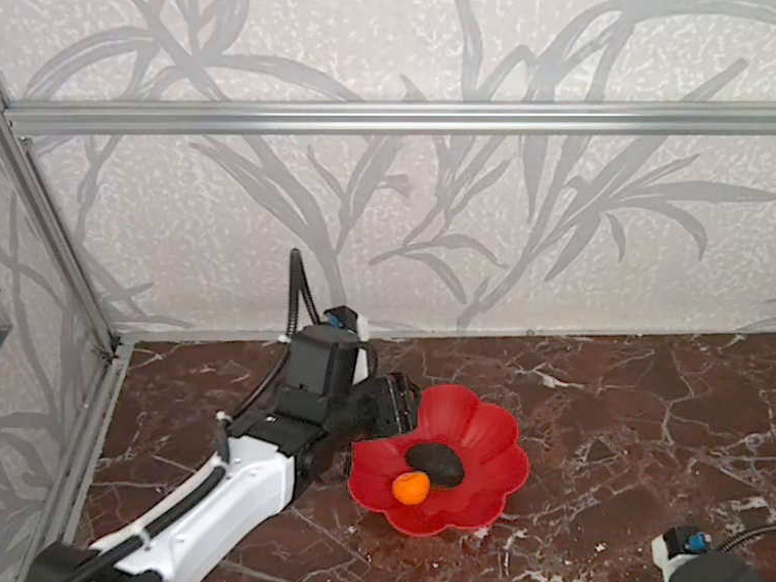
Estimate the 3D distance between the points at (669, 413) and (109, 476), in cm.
82.5
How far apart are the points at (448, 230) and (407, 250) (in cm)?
7.1
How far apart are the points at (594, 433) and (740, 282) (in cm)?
36.6
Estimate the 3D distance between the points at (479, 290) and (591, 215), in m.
0.21
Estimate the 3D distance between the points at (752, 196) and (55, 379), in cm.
106.8
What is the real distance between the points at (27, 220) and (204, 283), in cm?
25.8
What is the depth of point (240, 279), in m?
1.19
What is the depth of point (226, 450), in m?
0.61
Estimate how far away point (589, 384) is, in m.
1.18
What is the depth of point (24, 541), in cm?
104.9
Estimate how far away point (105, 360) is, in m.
1.26
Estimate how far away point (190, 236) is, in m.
1.13
